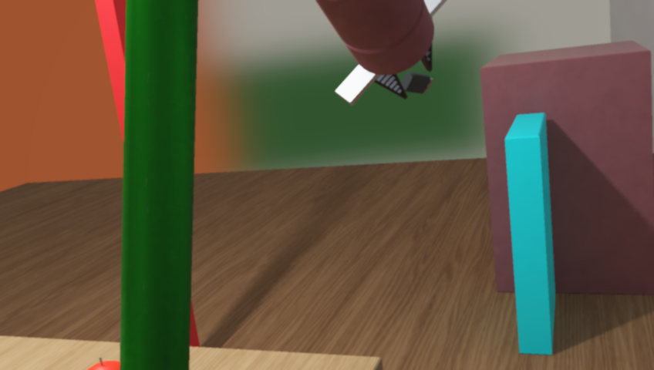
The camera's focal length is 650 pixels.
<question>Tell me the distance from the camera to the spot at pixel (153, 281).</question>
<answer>Maybe 0.44 m.</answer>
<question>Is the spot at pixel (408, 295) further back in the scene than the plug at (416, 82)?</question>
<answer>Yep</answer>
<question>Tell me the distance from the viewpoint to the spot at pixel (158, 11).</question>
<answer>About 0.42 m from the camera.</answer>
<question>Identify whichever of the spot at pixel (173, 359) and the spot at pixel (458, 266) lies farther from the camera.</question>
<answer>I think the spot at pixel (458, 266).</answer>
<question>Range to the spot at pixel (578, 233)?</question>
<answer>Looks like 2.30 m.</answer>
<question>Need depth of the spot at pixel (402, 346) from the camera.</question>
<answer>Its depth is about 2.14 m.</answer>
